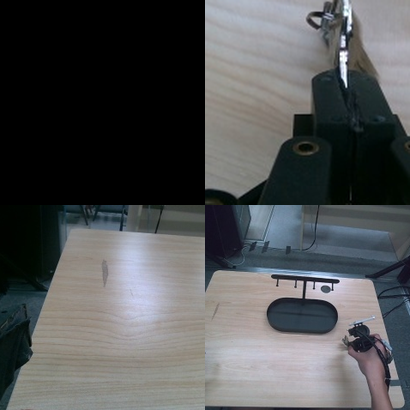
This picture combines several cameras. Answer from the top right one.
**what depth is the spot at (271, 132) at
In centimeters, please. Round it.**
17 centimeters.

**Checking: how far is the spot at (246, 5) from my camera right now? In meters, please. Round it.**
Its depth is about 0.17 meters.

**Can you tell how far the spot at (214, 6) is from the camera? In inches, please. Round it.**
Maybe 7 inches.

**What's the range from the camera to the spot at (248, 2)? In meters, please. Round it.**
I'd estimate 0.17 meters.

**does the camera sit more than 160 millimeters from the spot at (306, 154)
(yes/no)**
No

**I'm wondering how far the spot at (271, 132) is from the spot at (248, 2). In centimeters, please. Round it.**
Close to 7 centimeters.

